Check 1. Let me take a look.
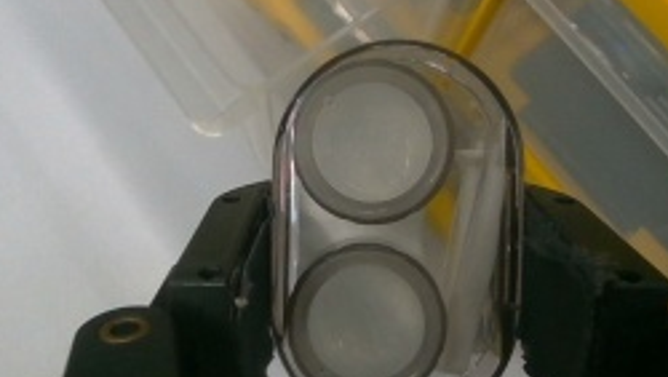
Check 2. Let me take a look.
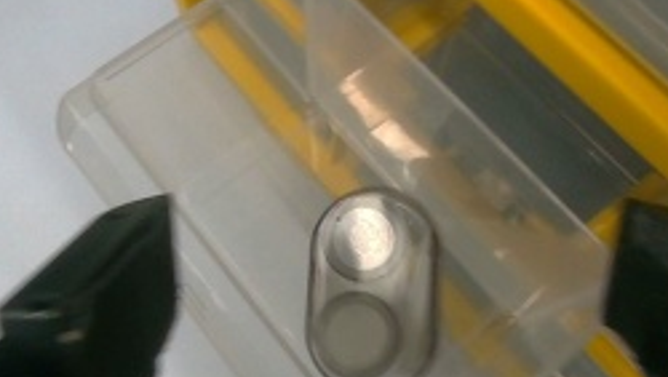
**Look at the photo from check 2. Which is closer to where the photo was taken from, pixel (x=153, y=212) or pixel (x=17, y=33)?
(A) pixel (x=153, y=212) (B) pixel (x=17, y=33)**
(A)

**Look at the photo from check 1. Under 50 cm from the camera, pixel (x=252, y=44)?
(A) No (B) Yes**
(B)

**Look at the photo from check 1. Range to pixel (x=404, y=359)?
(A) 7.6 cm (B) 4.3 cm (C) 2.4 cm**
(A)

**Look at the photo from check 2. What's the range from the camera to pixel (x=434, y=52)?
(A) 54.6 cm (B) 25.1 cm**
(B)

